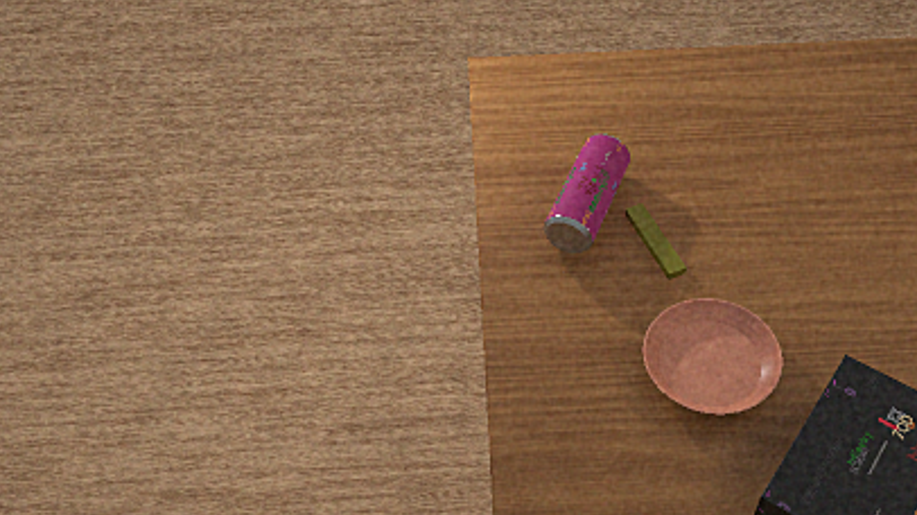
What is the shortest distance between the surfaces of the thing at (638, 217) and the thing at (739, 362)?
4cm
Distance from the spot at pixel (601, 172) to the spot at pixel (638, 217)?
6cm
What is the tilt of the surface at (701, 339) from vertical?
90 deg
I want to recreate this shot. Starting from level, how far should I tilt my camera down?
51 deg
